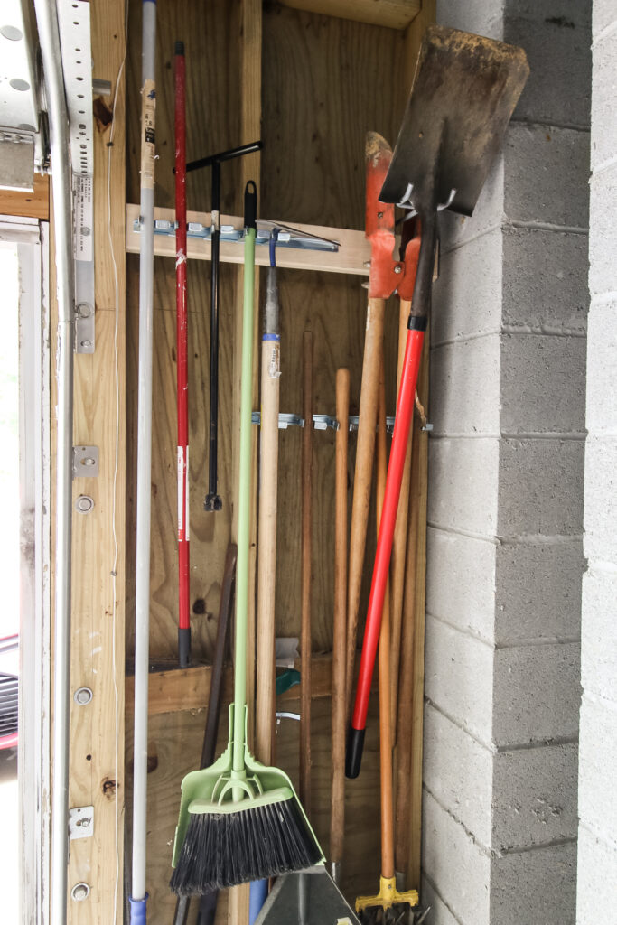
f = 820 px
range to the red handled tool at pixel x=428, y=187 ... 153.5 cm
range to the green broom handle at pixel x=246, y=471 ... 157.0 cm
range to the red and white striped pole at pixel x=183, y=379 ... 155.4 cm
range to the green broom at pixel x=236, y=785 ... 155.6 cm
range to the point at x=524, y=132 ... 152.7 cm
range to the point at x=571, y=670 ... 156.7 cm
